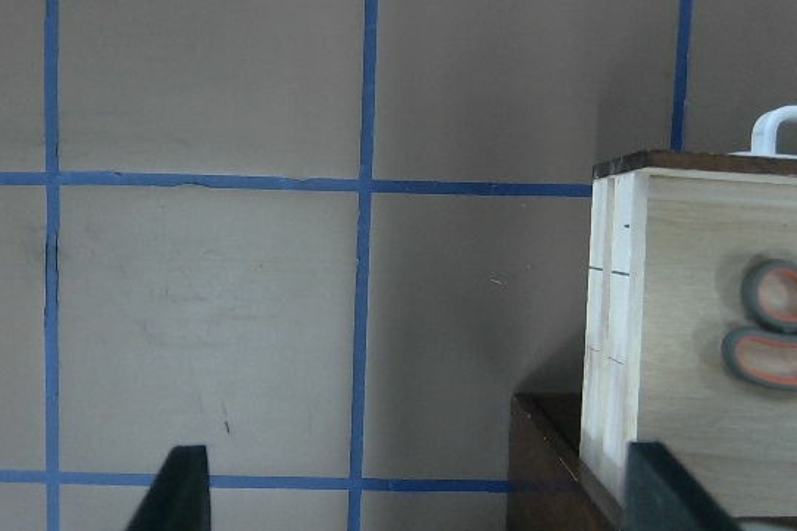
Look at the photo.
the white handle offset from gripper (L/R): 0.221 m right.
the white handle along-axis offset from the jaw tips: 0.235 m.
